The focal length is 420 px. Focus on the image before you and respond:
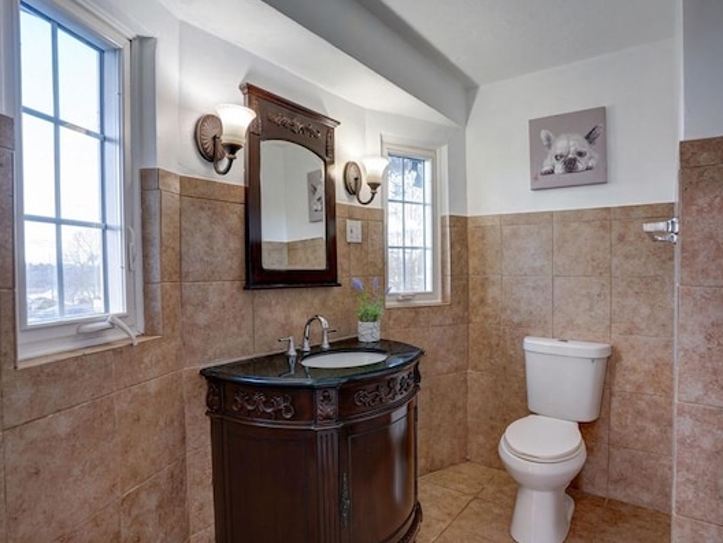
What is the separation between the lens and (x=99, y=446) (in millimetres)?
1316

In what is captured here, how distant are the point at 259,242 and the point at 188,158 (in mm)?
419

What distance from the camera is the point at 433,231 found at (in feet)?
8.84

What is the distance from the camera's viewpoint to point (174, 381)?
1.59 meters

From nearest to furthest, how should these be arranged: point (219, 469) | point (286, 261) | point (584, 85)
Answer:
point (219, 469), point (286, 261), point (584, 85)

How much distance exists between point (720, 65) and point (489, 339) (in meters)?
1.85

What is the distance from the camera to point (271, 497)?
1.55 meters

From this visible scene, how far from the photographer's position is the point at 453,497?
235 centimetres

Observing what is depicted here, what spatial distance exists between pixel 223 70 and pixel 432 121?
131 centimetres

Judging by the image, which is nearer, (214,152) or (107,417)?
(107,417)

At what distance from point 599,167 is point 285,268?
1.78 meters

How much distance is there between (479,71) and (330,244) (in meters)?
1.38

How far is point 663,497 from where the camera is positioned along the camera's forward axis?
212cm

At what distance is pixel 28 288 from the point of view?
1192mm

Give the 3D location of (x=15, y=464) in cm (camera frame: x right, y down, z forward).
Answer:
(-85, 48, 110)

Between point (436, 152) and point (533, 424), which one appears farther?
point (436, 152)

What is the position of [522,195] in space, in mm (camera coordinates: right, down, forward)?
(987, -464, 2542)

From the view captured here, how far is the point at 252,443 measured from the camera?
158 centimetres

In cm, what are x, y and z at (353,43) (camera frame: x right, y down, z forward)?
(-3, -98, 186)

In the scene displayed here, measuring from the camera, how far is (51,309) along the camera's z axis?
4.12 feet

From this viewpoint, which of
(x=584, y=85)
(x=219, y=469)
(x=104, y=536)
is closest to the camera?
(x=104, y=536)

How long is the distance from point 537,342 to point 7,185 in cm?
228

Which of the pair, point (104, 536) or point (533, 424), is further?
point (533, 424)
